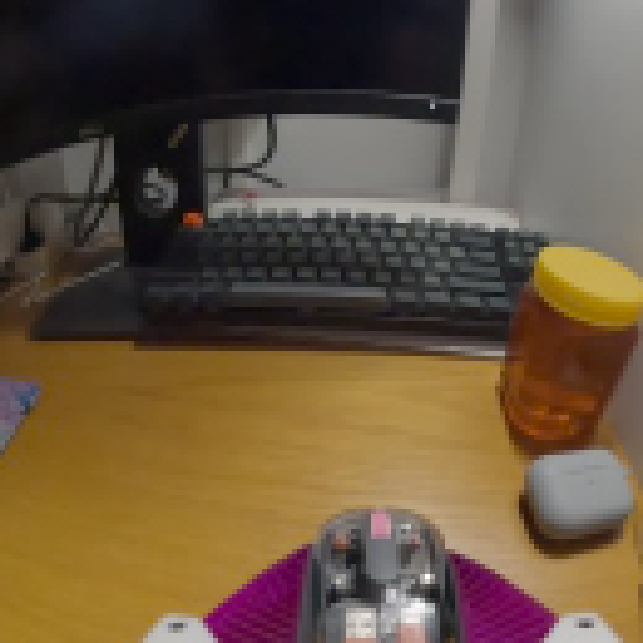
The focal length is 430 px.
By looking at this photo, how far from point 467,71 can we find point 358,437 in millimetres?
415

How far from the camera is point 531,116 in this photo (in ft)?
1.399

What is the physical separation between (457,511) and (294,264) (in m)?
0.224

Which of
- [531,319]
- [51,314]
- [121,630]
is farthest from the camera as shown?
[51,314]

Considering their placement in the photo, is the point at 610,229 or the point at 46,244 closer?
the point at 610,229

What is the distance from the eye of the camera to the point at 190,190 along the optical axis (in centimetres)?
41.4

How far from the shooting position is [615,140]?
25.7cm

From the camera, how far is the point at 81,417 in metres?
0.284

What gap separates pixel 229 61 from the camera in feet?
0.861

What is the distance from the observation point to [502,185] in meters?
0.513

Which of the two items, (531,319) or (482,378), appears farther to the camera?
(482,378)

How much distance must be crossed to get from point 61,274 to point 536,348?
0.554 m

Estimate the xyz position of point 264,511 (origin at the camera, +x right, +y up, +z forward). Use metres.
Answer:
(-0.034, -0.102, 0.220)

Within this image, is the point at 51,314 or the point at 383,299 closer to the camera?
the point at 383,299

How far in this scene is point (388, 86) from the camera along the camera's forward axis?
0.265 metres

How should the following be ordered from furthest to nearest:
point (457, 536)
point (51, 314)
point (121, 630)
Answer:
point (51, 314), point (457, 536), point (121, 630)

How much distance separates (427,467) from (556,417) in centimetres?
8.9

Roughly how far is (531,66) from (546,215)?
20.4cm

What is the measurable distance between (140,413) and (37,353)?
0.564ft

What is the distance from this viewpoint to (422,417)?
280 millimetres

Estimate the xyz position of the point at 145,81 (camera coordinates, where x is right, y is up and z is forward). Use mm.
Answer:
(-139, 187, 269)

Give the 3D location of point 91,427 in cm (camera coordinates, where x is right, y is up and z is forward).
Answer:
(-16.9, -6.8, 27.4)

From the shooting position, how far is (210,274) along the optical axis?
0.341 metres
